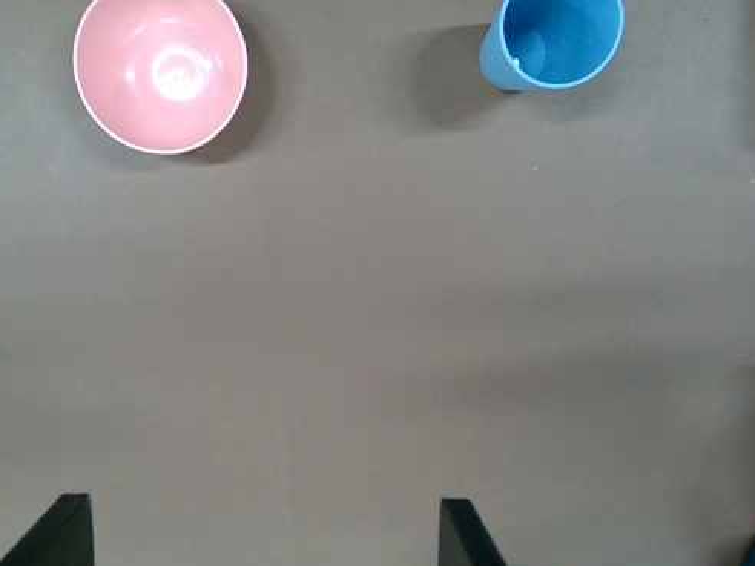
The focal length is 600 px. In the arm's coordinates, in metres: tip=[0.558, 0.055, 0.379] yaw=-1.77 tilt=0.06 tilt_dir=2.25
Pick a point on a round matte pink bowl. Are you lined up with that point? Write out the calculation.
Round matte pink bowl: pixel (158, 59)
Going straight down, the gripper lands at: (310, 294)
Gap right in the image: about -0.125 m
Gap up in the image: about 0.202 m
Image right, in the arm's axes = (cos(yaw), sin(yaw)) = (cos(-1.77), sin(-1.77)) = (-0.198, -0.980)
Image up, in the arm's axes = (-sin(yaw), cos(yaw)) = (0.980, -0.198)
Move = gap right * image right + gap up * image up = -0.125 * (-0.198, -0.980) + 0.202 * (0.980, -0.198) = (0.223, 0.083) m
Goal = tip + move = (0.558, 0.055) + (0.223, 0.083) = (0.781, 0.138) m
Length of the move = sqrt(0.223^2 + 0.083^2) = 0.238 m
Lined up (within 0.02 m)? 0.238 >= 0.02, so no
